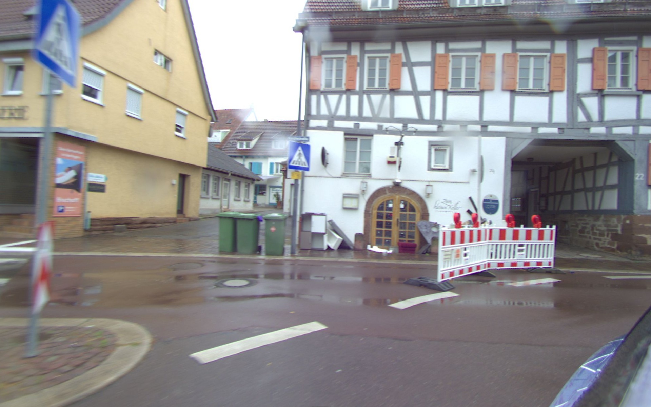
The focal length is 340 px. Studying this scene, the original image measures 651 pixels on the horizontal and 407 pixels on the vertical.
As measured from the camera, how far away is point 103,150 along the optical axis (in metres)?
12.6

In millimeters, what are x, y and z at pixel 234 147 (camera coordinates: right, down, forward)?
(-10598, -6125, 41384)

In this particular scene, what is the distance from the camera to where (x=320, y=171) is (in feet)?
37.1

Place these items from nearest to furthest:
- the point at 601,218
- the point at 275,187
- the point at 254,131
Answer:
the point at 601,218 < the point at 275,187 < the point at 254,131

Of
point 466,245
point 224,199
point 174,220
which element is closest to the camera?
point 466,245

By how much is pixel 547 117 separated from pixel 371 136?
5.40 m

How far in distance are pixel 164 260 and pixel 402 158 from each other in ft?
22.5

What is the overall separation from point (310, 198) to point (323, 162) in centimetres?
137

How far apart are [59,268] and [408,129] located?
32.2 ft

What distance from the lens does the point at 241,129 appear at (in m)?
44.5

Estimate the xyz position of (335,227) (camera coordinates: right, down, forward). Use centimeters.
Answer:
(49, 89, 1112)

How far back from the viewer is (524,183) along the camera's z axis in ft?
58.5

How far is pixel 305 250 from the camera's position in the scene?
386 inches

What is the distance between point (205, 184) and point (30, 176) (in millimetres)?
10680

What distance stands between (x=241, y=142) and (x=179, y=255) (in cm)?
3436

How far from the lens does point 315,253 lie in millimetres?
10446

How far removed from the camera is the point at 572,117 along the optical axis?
10.4 m

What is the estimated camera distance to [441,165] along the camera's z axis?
10933 millimetres

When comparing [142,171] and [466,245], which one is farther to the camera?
[142,171]

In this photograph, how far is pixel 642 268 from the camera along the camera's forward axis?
28.0ft

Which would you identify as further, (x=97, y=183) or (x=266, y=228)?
(x=97, y=183)

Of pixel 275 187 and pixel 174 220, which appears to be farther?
pixel 275 187

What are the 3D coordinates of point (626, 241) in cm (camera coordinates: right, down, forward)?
(955, 128, 1055)
